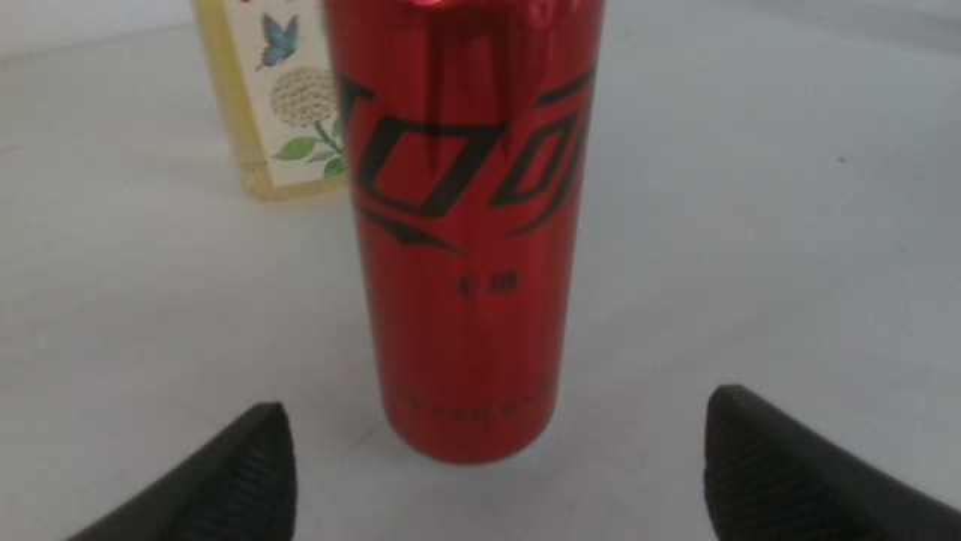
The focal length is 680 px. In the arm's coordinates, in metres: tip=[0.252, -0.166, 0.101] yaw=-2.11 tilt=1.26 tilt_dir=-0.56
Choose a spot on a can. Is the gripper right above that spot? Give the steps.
Can: at (461, 226)
Spot straight below the gripper: below the picture
Error right in the picture: about -0.008 m
Error up in the picture: about 0.048 m
Picture right, in the arm's axes = (cos(yaw), sin(yaw)) = (cos(-2.11), sin(-2.11)) = (-0.513, -0.858)
Picture up, in the arm's axes = (-sin(yaw), cos(yaw)) = (0.858, -0.513)
Move = error right * picture right + error up * picture up = -0.008 * (-0.513, -0.858) + 0.048 * (0.858, -0.513) = (0.045, -0.018) m
New position = tip + move = (0.252, -0.166) + (0.045, -0.018) = (0.297, -0.184) m
Length of the move = sqrt(0.045^2 + (-0.018)^2) = 0.048 m
Lined up (within 0.02 m)? 0.048 >= 0.02, so no
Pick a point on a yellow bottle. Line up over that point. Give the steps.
Yellow bottle: at (281, 98)
Spot straight below the gripper: below the picture
Error right in the picture: about -0.083 m
Error up in the picture: about 0.191 m
Picture right, in the arm's axes = (cos(yaw), sin(yaw)) = (cos(-2.11), sin(-2.11)) = (-0.513, -0.858)
Picture up, in the arm's axes = (-sin(yaw), cos(yaw)) = (0.858, -0.513)
Move = error right * picture right + error up * picture up = -0.083 * (-0.513, -0.858) + 0.191 * (0.858, -0.513) = (0.206, -0.027) m
New position = tip + move = (0.252, -0.166) + (0.206, -0.027) = (0.458, -0.193) m
Length of the move = sqrt(0.206^2 + (-0.027)^2) = 0.208 m
Lined up before the move (within 0.02 m)? 0.208 >= 0.02, so no
